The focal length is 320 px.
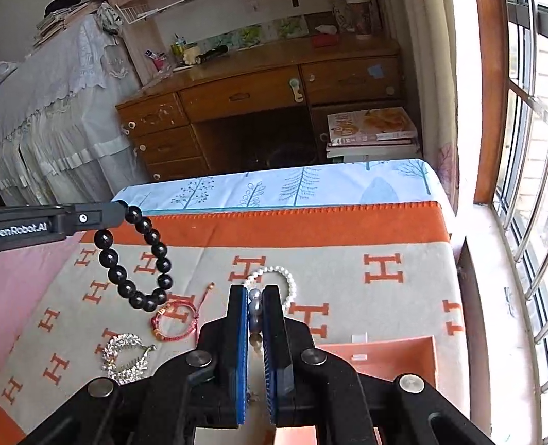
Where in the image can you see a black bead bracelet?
(141,262)

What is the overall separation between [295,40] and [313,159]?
0.573 metres

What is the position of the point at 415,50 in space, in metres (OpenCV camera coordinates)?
(0.333, -0.390, 0.602)

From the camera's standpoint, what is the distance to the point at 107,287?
479mm

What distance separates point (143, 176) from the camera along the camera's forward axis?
1.584 meters

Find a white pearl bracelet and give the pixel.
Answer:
[279, 275]

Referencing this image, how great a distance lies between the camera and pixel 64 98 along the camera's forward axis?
128.7 centimetres

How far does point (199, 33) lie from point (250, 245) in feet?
4.910

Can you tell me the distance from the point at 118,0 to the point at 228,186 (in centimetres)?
134.6

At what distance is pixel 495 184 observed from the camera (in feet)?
2.672

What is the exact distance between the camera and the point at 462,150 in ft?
1.954

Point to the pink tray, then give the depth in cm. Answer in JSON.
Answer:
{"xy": [403, 355], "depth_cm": 27.8}

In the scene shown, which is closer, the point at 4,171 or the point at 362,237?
the point at 362,237

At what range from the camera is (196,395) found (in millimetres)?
69

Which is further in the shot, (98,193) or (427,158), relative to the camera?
(98,193)

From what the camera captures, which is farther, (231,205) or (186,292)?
(231,205)

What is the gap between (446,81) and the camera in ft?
1.713

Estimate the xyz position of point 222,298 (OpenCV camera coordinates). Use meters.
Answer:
(-0.067, 0.101, 0.409)

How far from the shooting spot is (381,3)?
3.320ft

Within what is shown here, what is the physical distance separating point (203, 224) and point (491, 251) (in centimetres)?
77.5
